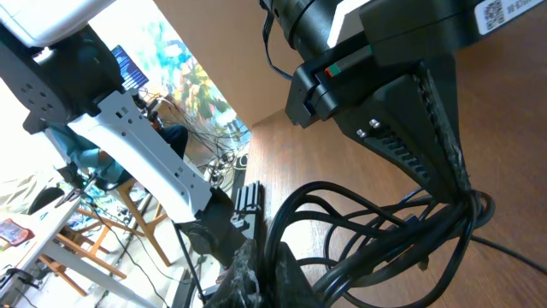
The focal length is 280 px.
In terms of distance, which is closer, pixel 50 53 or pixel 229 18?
pixel 50 53

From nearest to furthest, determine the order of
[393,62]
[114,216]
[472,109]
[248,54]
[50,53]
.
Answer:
[393,62] < [50,53] < [472,109] < [248,54] < [114,216]

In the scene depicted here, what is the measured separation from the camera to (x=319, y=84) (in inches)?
5.24

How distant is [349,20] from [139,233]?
2.52 meters

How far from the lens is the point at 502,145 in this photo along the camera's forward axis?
1.374ft

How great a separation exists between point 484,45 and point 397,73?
0.68m

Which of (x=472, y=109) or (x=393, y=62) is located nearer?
(x=393, y=62)

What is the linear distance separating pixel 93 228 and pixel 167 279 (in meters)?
0.99

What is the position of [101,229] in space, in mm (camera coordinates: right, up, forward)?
(-1480, -659, 2399)

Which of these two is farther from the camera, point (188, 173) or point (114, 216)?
point (114, 216)

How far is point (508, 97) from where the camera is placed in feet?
1.57

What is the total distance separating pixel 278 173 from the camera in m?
0.67

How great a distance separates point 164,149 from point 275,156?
395 millimetres

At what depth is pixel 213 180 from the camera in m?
2.57

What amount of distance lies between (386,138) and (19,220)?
2.18 metres

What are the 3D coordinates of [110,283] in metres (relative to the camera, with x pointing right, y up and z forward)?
(-0.938, -0.757, 1.607)

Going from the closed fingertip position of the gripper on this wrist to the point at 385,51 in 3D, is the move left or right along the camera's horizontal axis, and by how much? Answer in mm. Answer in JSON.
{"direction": "right", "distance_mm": 46}

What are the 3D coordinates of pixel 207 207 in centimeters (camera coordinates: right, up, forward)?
(-9.5, -8.0, 41.5)

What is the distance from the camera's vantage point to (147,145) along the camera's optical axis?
1.151 ft

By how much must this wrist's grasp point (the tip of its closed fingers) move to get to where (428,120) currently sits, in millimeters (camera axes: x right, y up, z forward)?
(80, 52, 44)

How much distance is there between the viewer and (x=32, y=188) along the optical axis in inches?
74.10

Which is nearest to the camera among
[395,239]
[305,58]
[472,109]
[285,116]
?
[395,239]

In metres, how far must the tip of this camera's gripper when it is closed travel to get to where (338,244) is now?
0.38

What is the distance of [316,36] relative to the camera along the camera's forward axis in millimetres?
152

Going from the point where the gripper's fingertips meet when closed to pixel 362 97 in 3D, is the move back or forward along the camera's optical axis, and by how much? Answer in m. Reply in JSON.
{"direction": "forward", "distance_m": 0.041}

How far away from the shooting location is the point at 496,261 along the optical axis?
0.32 m

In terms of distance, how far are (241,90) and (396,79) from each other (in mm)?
800
